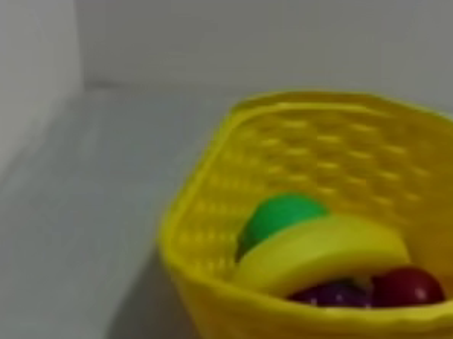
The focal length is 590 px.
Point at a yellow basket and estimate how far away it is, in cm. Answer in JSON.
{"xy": [389, 174], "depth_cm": 44.5}
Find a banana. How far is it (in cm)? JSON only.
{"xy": [318, 255], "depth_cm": 34.2}
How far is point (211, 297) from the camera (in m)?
0.268
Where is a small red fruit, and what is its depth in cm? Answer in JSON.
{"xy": [408, 287], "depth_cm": 34.4}
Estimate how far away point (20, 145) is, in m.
0.559
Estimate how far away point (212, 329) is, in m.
0.289
